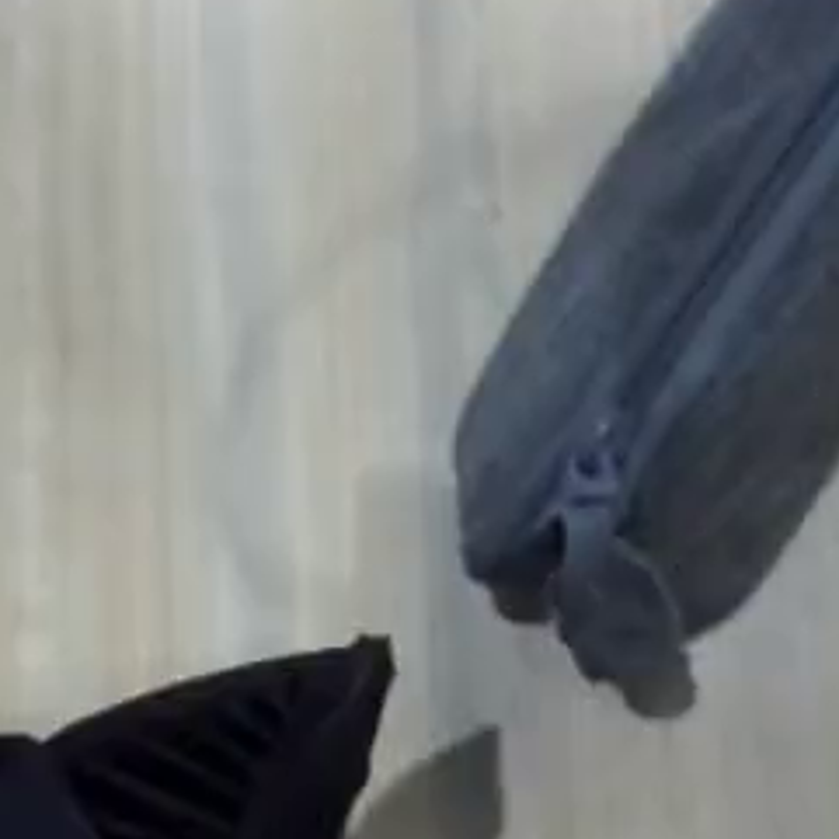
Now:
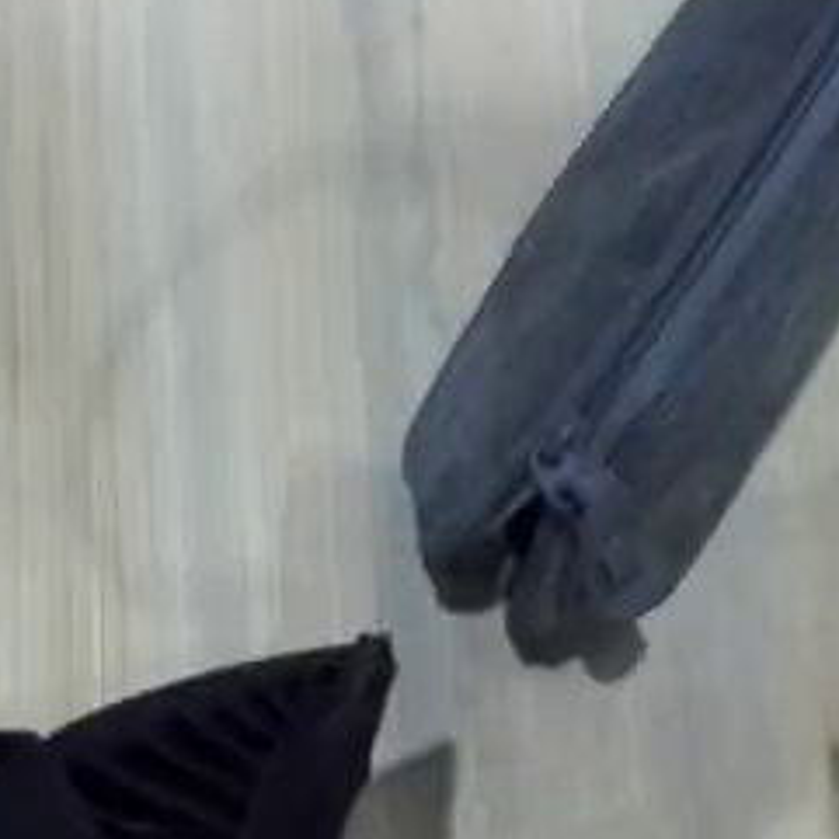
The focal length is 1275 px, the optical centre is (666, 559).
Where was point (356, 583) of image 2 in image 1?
[404, 583]
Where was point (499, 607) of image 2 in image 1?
[549, 611]
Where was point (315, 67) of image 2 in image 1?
[375, 34]
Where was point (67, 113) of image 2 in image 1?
[123, 92]
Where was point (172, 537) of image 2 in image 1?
[220, 536]
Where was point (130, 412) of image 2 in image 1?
[180, 404]
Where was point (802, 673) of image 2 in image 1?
out of view
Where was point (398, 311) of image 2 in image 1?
[458, 293]
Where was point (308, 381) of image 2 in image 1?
[362, 369]
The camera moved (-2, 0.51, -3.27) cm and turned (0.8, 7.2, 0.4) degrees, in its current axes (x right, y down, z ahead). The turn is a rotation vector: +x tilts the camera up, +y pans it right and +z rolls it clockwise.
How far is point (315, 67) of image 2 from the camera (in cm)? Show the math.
Match in image 1: (375, 34)
Lens distortion: small
With the camera's turn undone = (375, 34) rotated by (-0.8, -7.2, -0.4) degrees = (199, 38)
Shift in x = 199 - 315 = -116 px
Pixels from centre = 199 - 666 = -467 px
Depth = (focal length * move right - pixels from centre * move ahead) / shift = (1275 * (-2) - (-467) * (-3.27)) / (-116) = (-2550 - 1527.09) / (-116) = -4077.09 / (-116) = 35.1 cm
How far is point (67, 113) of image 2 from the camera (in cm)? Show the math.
Match in image 1: (123, 92)
Lens distortion: small
With the camera's turn undone = (123, 92) rotated by (-0.8, -7.2, -0.4) degrees = (-78, 87)
Shift in x = -78 - 67 = -145 px
Pixels from centre = -78 - 666 = -744 px
Depth = (focal length * move right - pixels from centre * move ahead) / shift = (1275 * (-2) - (-744) * (-3.27)) / (-145) = (-2550 - 2432.88) / (-145) = -4982.88 / (-145) = 34.4 cm
